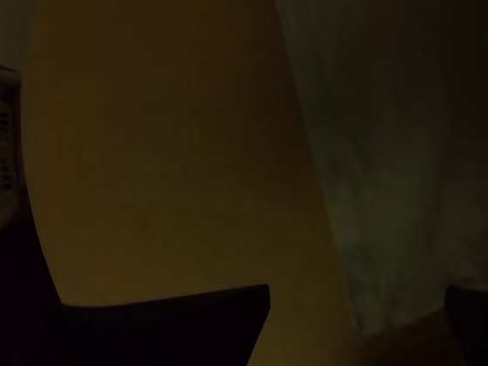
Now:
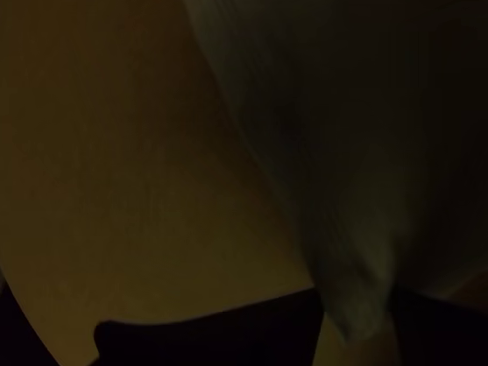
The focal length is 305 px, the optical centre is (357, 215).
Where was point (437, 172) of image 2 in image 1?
[432, 237]
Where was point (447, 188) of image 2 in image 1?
[436, 247]
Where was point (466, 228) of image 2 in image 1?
[443, 272]
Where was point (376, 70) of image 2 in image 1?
[410, 172]
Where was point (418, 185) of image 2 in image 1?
[420, 242]
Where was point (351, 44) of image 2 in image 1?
[399, 152]
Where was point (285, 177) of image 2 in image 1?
[344, 224]
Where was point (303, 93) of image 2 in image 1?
[366, 176]
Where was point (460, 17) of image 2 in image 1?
[465, 144]
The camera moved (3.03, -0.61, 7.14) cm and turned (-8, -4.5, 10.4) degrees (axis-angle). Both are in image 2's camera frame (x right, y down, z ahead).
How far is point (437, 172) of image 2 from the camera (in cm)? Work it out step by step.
Match in image 1: (432, 237)
Lens distortion: small
Corrected for the turn = (432, 237) rotated by (8, 4.5, -10.4) degrees = (457, 178)
Shift in x = 457 - 437 = 20 px
Pixels from centre = 457 - 357 = 100 px
Depth = (focal length · move right - pixels from centre · move ahead) / shift = (305 · 3.03 - 100 · 7.14) / 20 = (924.15 - 714) / 20 = 210.15 / 20 = 10.5 cm
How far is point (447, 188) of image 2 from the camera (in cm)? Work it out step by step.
Match in image 1: (436, 247)
Lens distortion: small
Corrected for the turn = (436, 247) rotated by (8, 4.5, -10.4) degrees = (463, 187)
Shift in x = 463 - 447 = 16 px
Pixels from centre = 463 - 357 = 106 px
Depth = (focal length · move right - pixels from centre · move ahead) / shift = (305 · 3.03 - 106 · 7.14) / 16 = (924.15 - 756.84) / 16 = 167.31 / 16 = 10.5 cm
